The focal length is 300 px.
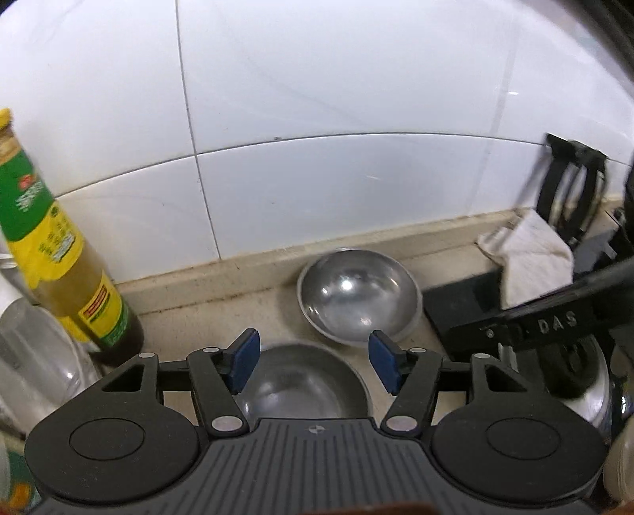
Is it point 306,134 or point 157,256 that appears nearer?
point 306,134

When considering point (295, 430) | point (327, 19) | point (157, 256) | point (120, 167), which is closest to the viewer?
point (295, 430)

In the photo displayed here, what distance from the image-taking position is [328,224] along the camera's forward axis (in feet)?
1.054

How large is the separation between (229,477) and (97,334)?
0.248 meters

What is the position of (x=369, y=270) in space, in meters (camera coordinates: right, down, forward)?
(0.055, 0.003, 0.300)

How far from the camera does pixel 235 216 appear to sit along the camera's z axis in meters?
0.277

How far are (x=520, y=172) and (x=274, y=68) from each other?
38.1 cm

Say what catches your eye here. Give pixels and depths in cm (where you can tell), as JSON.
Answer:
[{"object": "tall sauce bottle", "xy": [60, 254]}, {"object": "smaller steel bowl", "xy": [305, 384], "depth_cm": 22.3}, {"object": "black rack", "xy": [582, 203]}, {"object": "beige worktop", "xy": [222, 277], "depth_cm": 30.7}, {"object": "larger steel bowl", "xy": [359, 295], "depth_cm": 29.6}]

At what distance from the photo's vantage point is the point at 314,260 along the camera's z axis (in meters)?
0.298

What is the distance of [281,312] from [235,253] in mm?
82

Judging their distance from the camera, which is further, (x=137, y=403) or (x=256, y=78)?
(x=256, y=78)

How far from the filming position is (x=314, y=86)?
208 millimetres

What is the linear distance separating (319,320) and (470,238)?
0.893ft

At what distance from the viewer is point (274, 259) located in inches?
12.44

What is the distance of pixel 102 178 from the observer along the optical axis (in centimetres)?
19.9

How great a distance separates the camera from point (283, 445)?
5.2 centimetres

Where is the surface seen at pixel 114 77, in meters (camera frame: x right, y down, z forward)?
(-0.151, -0.141, 0.147)

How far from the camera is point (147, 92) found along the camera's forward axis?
0.167m
